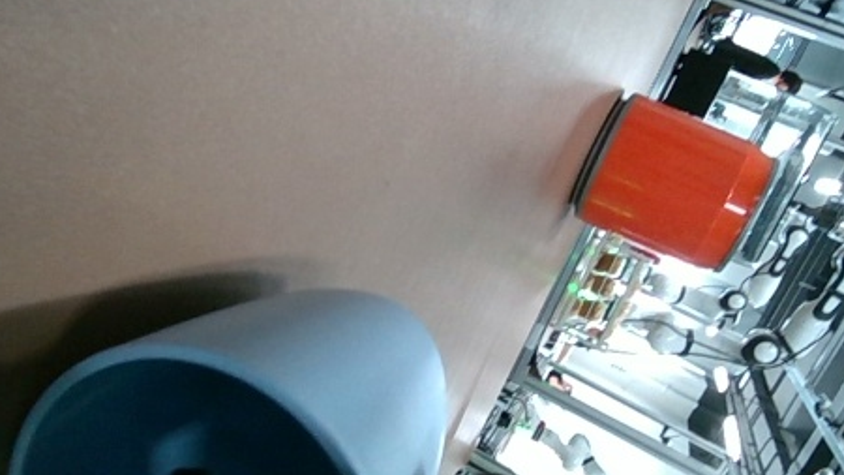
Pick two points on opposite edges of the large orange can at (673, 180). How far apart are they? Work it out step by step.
True span ≈ 17.3 cm
Edges: (644, 246), (702, 120)
Span in pixels = √((702 - 644)² + (246 - 120)²) = 139 px
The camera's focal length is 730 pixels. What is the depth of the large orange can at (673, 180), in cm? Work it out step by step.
Distance = focal length × true span / span in pixels = 730 × 17.3 / 139 = 90.9 cm
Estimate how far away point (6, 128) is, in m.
0.106
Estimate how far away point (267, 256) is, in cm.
20.6
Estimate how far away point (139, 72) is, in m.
0.125
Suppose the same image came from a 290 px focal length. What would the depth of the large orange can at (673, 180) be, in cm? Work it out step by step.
Distance = focal length × true span / span in pixels = 290 × 17.3 / 139 = 36.1 cm
